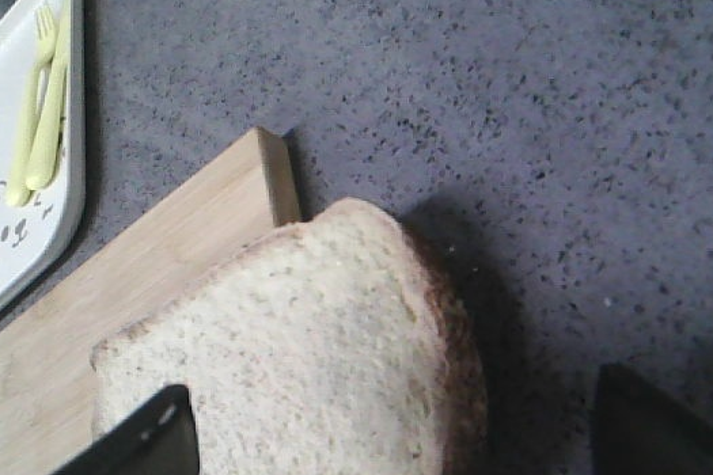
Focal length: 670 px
The approach-axis offset between the TCP and the bread @ <323, 349> is 0.059 m.
The approach-axis offset between the TCP and the wooden board @ <27, 386> is 0.160 m.
Measured sideways from the fingers, the position of the wooden board @ <27, 386> is 0.164 m to the left.
